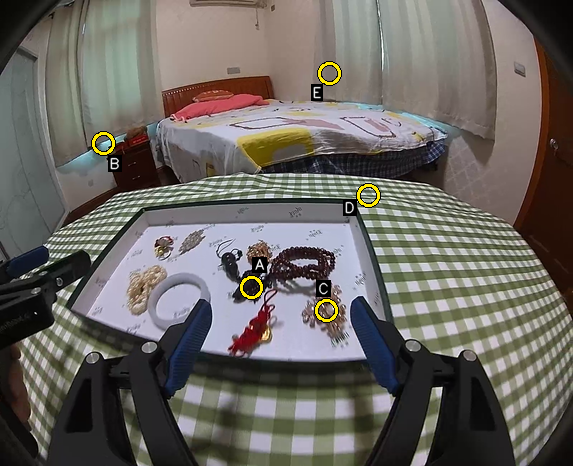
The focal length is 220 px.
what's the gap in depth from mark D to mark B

1171 mm.

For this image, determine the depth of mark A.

212 mm.

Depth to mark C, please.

170 mm.

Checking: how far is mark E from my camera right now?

1492 mm.

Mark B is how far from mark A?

2542 mm.

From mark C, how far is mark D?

309 mm.

